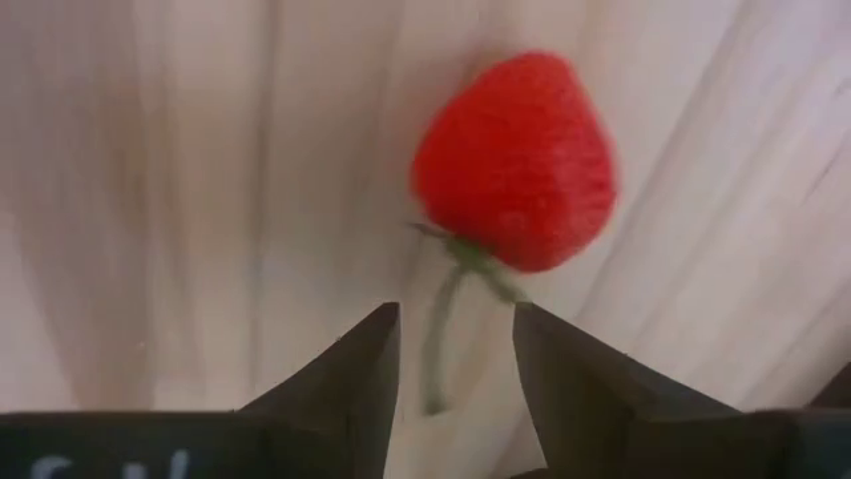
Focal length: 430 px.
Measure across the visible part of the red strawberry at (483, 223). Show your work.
Physical span ≈ 3.5 cm
Edge pixels: (414, 161), (535, 271)
Span in the image = √((535 − 414)² + (271 − 161)²) = 164 px
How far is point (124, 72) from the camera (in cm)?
7.9
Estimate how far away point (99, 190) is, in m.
0.090
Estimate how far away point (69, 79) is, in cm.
7.8
